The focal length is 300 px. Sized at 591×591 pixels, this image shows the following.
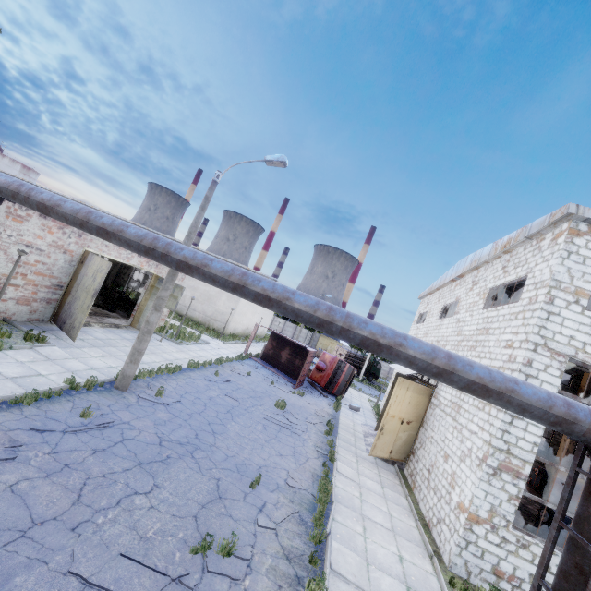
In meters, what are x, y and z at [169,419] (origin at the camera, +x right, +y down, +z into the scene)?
(-4.33, 4.27, 10.15)

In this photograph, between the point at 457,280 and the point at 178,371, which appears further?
the point at 457,280

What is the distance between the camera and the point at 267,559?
6188 mm

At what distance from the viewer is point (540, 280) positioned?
9.53m

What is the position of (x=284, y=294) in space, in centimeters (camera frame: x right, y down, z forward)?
(-21, -3, 572)

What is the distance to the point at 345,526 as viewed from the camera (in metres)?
8.36

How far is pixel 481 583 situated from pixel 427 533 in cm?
182

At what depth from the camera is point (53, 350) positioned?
37.8 ft

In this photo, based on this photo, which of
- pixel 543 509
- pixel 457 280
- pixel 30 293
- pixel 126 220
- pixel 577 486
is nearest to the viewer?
pixel 543 509

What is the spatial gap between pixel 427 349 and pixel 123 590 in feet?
20.0

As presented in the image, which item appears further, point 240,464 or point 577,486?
point 577,486

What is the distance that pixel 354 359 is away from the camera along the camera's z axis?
46.8 meters

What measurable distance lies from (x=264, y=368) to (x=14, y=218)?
18.2 meters

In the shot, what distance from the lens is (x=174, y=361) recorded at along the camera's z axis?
16.8 m

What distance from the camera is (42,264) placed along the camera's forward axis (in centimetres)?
1319

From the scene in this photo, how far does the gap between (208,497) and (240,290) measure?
17.5 ft

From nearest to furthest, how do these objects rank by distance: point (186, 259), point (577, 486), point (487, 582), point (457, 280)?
1. point (186, 259)
2. point (487, 582)
3. point (457, 280)
4. point (577, 486)

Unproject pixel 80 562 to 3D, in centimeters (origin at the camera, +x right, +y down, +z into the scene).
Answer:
(-336, 418, 462)

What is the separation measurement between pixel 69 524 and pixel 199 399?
7783 mm

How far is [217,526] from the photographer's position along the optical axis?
6.48 meters

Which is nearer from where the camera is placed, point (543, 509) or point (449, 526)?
point (449, 526)

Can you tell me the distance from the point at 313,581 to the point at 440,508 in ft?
21.0

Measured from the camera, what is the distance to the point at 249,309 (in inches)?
1464
